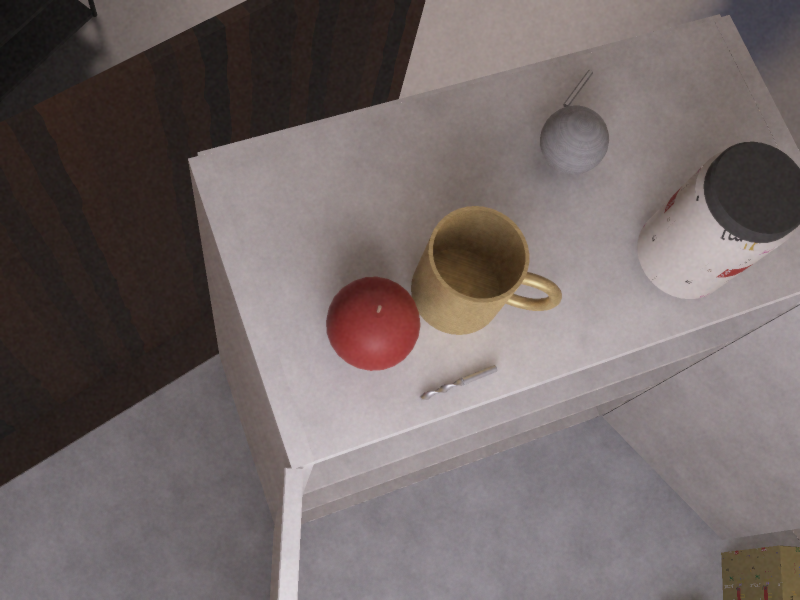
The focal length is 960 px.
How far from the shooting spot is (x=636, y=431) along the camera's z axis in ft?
4.557

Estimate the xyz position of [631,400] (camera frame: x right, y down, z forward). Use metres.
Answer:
(0.320, 0.139, 1.333)

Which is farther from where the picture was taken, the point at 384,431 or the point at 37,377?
the point at 37,377

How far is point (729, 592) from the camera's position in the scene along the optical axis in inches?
54.07

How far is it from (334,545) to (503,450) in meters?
0.277

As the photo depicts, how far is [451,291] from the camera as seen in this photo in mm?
687

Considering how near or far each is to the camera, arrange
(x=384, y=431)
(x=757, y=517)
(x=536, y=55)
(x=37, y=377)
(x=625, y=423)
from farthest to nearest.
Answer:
1. (x=536, y=55)
2. (x=37, y=377)
3. (x=625, y=423)
4. (x=757, y=517)
5. (x=384, y=431)

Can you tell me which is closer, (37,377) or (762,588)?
(762,588)

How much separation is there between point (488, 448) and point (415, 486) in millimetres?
119

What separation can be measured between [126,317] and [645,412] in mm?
1107

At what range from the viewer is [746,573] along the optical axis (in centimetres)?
133.0

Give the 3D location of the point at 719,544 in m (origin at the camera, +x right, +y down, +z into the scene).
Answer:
(0.469, 0.359, 1.415)

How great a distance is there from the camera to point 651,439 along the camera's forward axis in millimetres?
1369

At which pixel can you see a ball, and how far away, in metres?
(574, 139), 0.776 metres

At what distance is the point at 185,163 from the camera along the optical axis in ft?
4.997

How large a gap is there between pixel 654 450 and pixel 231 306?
791mm

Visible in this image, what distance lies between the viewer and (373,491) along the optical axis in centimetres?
135.2

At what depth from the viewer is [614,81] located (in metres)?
0.861
